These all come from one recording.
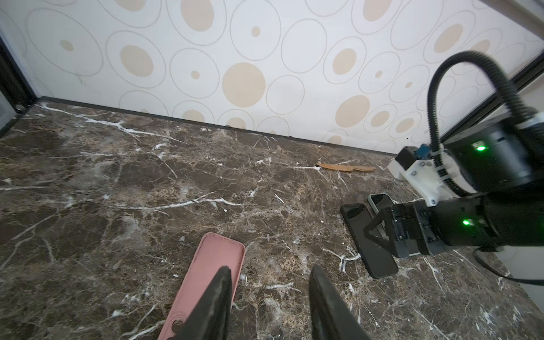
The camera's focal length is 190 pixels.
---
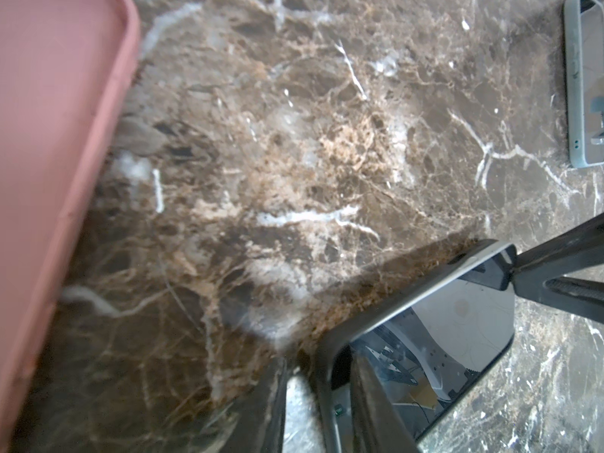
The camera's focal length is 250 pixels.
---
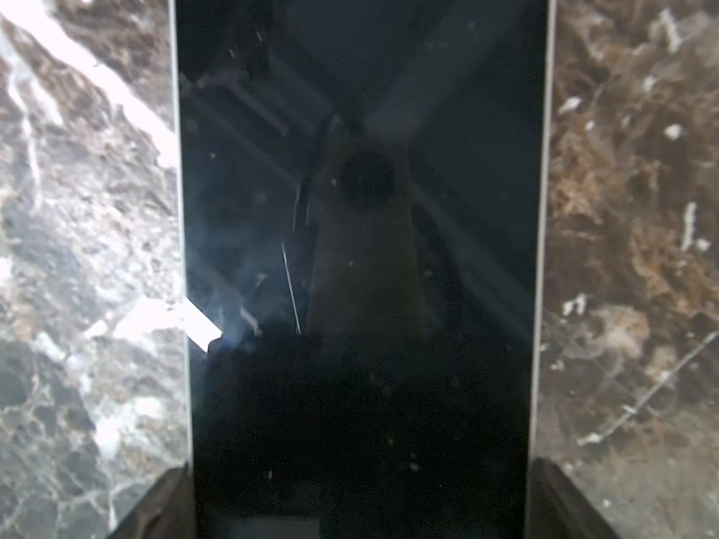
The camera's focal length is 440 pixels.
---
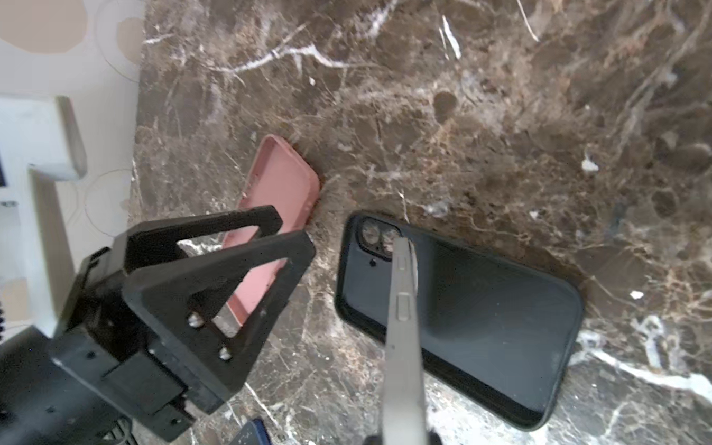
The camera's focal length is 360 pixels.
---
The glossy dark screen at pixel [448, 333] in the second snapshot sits 13.2cm from the camera.
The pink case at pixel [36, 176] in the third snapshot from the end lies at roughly 6.9cm from the camera.
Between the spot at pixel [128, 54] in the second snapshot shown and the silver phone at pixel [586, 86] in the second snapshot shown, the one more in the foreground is the spot at pixel [128, 54] in the second snapshot shown.
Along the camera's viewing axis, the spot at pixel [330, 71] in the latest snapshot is 27.2cm out.
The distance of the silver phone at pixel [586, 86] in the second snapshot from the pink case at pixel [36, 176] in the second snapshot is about 38.8cm.
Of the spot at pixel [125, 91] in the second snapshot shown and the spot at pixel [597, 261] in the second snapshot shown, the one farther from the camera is the spot at pixel [597, 261] in the second snapshot shown.
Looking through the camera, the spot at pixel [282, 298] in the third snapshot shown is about 9.8cm away.
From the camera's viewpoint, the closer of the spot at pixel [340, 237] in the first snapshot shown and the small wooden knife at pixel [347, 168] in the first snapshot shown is the spot at pixel [340, 237] in the first snapshot shown.
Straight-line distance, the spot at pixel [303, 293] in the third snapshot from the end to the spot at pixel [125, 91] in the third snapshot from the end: 8.4cm.
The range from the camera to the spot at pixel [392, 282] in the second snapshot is 12.6cm.
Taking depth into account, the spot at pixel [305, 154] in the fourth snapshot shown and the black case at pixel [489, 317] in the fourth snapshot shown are 18.3cm apart.
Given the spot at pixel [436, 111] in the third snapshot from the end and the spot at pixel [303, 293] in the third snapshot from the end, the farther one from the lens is the spot at pixel [436, 111] in the third snapshot from the end.
